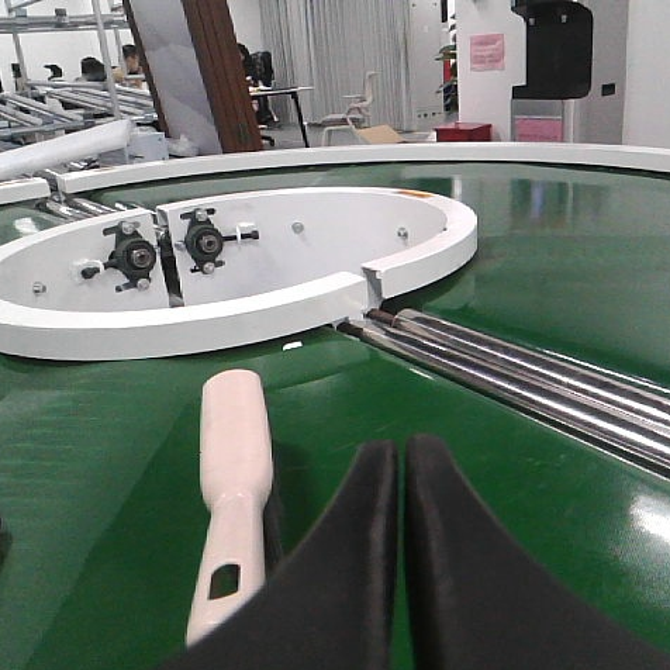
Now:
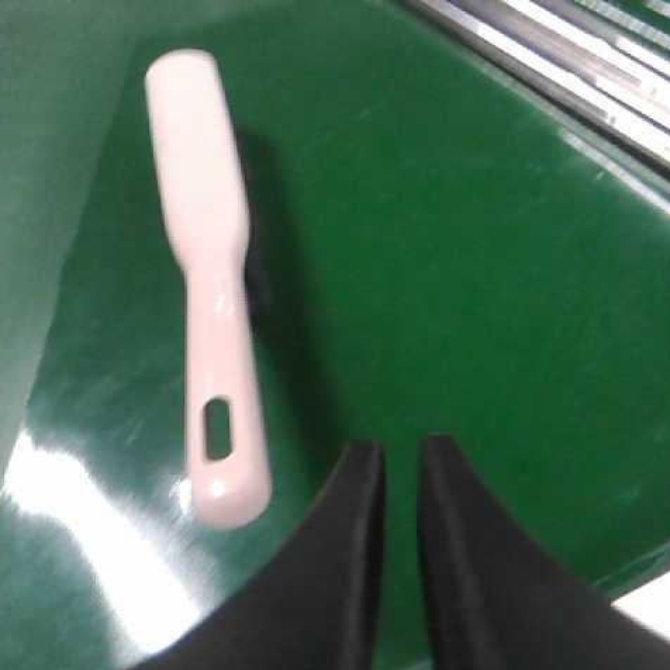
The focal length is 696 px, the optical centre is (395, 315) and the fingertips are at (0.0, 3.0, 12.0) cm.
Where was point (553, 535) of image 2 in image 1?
out of view
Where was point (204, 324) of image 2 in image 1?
[224, 525]
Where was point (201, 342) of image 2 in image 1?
[219, 534]
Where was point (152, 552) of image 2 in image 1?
out of view
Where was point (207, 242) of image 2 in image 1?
[235, 479]
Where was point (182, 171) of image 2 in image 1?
[221, 439]
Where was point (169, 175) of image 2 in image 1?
[210, 443]
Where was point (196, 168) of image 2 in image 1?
[233, 436]
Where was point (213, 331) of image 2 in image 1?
[231, 527]
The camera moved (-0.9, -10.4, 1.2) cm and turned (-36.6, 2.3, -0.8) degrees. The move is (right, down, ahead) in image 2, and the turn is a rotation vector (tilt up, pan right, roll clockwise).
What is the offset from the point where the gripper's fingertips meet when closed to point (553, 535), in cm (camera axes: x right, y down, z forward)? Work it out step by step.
Match in image 1: out of view, so can't triangulate
Depth by eye ≈ 28.9 cm
Right of the camera = (x − centre x) × depth ÷ focal length = (553 − 395) × 28.9 ÷ 696 = 6.6 cm
Down from the camera = (y − centre y) × depth ÷ focal length = (535 − 315) × 28.9 ÷ 696 = 9.1 cm
Offset = (right, down, depth) − fingertips = (6.6, 9.1, 28.9) − (0.0, 3.0, 12.0) = (6.6, 6.1, 16.9) cm
Between the fingers? no
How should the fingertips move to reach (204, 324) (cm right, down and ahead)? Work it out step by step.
Match in image 1: (224, 525)
Lens distortion: small
With the camera's turn undone = (224, 525) rotated by (36.6, -2.3, 0.8) degrees = (190, 61)
Disparity in y = 61 − 324 = -263 px
Pixels from centre = 61 − 315 = -254 px
Depth = (focal length × move down − pixels from centre × move ahead) ÷ disparity = (696 × (-10.4) − (-254) × 1.2) ÷ (-263) = (-7238.4 − (-304.8)) ÷ (-263) = -6933.6 ÷ (-263) = 26.4 cm
Right of the camera = (x − centre x) × depth ÷ focal length = (204 − 395) × 26.4 ÷ 696 = -7.2 cm
Down from the camera = (y − centre y) × depth ÷ focal length = (324 − 315) × 26.4 ÷ 696 = 0.3 cm
Offset = (right, down, depth) − fingertips = (-7.2, 0.3, 26.4) − (0.0, 3.0, 12.0) = (-7.2, -2.7, 14.4) cm
Between the fingers? no
